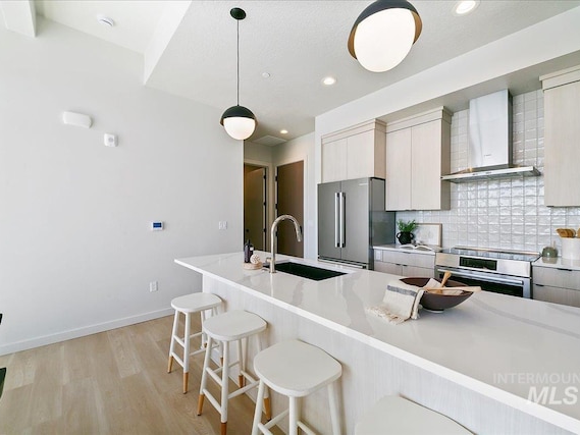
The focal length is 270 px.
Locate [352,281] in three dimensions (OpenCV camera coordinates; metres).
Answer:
(0.37, 0.38, 1.58)

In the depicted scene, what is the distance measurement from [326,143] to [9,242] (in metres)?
3.71

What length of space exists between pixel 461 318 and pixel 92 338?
3.34 m

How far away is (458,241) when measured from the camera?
3106 millimetres

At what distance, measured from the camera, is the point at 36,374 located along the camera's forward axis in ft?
7.07

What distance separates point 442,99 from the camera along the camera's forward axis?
2741 mm

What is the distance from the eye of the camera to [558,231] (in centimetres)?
232

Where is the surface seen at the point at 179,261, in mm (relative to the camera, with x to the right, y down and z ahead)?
(-936, 374, 2272)

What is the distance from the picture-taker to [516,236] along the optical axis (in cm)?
269

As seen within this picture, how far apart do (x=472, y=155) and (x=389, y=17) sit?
2.25 metres

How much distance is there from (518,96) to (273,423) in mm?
3567

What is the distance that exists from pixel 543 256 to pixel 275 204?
4156 millimetres

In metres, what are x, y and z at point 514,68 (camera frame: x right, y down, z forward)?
(1.89, -1.25, 2.21)

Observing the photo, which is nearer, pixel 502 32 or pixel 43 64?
pixel 502 32

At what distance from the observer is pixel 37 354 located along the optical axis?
2.47m

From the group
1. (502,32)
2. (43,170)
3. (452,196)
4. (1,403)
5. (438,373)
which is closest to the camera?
(438,373)

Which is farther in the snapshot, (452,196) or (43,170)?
(452,196)

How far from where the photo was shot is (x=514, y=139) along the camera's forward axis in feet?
8.85

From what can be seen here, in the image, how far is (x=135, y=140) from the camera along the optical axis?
124 inches

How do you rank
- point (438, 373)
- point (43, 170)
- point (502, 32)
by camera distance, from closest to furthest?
1. point (438, 373)
2. point (502, 32)
3. point (43, 170)

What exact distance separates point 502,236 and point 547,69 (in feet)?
5.10

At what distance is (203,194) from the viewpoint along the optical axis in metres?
3.70

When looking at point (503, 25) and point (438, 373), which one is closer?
point (438, 373)
